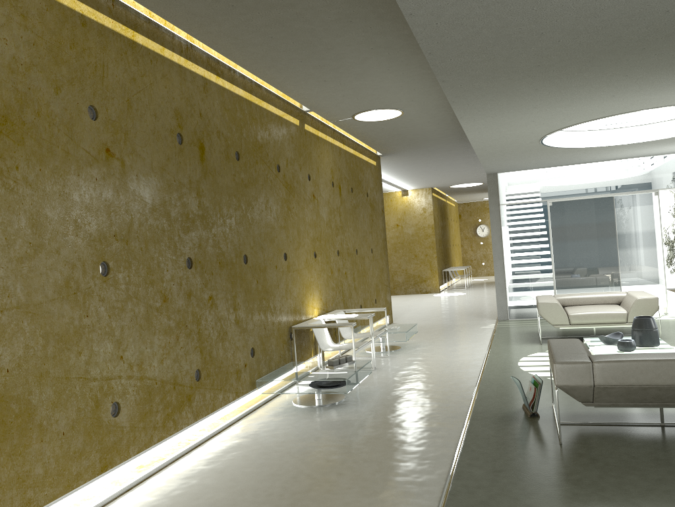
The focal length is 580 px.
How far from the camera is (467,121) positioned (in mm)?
6085

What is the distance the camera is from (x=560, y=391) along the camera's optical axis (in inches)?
214

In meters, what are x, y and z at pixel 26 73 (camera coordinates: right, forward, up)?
(-1.73, 3.25, 1.00)

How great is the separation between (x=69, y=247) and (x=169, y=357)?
123cm

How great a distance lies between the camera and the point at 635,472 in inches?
137

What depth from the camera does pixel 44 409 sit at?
3193mm

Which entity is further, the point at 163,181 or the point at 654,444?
the point at 163,181

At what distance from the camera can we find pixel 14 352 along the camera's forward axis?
3033mm

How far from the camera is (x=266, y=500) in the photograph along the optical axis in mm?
3480

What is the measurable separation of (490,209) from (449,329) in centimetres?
238

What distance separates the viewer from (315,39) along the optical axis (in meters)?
5.08

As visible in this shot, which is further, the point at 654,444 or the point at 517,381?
the point at 517,381

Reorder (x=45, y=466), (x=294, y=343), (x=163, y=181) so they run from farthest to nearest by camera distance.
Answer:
(x=294, y=343)
(x=163, y=181)
(x=45, y=466)

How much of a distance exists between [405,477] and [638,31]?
3.20m

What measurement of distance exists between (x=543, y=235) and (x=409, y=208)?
8.13m

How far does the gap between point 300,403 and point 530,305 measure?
20.6ft

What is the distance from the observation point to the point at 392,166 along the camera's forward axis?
13.1 meters

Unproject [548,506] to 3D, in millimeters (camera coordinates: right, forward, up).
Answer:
(1127, 3119, -1349)

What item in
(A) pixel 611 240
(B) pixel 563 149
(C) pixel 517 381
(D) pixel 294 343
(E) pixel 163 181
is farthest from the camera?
(A) pixel 611 240

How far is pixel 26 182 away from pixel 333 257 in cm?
534

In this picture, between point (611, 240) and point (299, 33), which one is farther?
point (611, 240)

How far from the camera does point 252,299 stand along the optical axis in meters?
5.72

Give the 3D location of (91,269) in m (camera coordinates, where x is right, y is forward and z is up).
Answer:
(-1.52, 3.63, -0.10)
